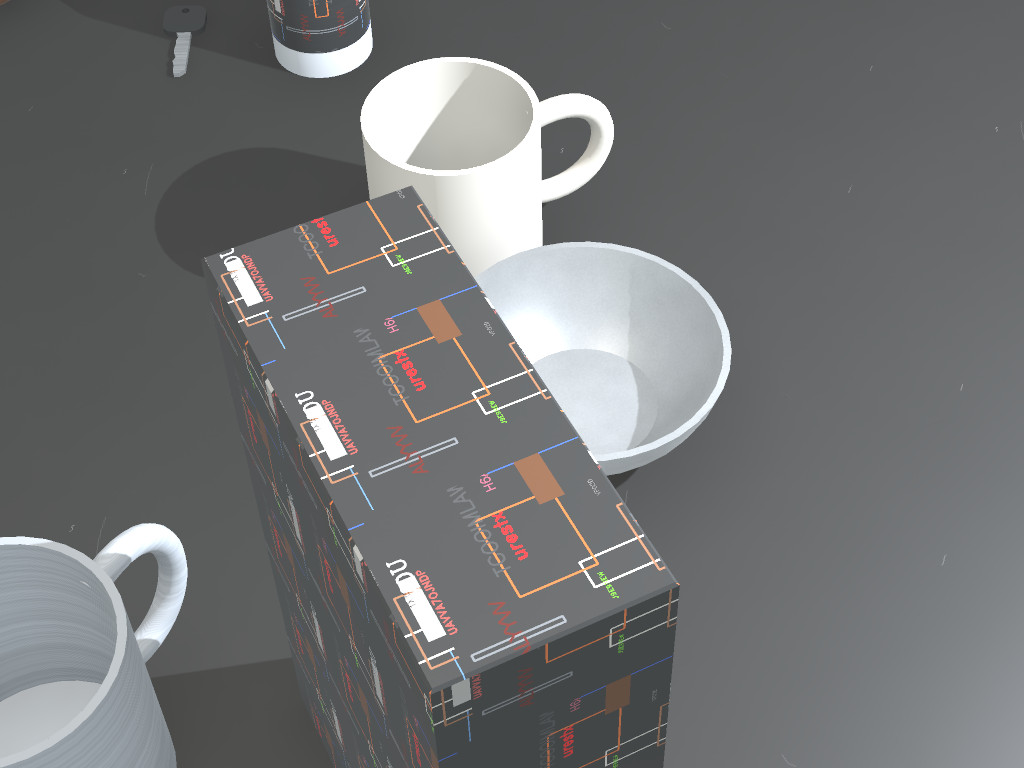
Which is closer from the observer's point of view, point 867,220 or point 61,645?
point 61,645

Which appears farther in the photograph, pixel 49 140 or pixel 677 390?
pixel 49 140

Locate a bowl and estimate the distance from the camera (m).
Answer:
(615, 343), 0.709 m

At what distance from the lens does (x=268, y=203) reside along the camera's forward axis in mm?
779

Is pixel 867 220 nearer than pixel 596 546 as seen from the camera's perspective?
No

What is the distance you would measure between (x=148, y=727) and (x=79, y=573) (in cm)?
5.5

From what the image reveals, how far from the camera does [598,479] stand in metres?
0.392

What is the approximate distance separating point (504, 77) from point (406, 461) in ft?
1.159

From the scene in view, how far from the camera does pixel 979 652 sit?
0.618 m

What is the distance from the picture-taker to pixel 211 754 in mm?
598

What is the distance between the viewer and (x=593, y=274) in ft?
2.315

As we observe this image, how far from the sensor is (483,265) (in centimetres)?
71.7

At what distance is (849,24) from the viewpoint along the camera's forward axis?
85.3 cm

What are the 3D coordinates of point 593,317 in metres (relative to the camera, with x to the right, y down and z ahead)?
(0.034, -0.028, 0.711)

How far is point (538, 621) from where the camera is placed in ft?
1.205

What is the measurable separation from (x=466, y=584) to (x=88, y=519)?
0.330 metres

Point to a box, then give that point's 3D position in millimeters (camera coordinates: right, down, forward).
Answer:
[434, 511], at (-18, 29, 387)

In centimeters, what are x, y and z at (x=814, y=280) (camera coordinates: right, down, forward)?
(13.1, -4.5, 73.9)

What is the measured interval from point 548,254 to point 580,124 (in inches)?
5.14
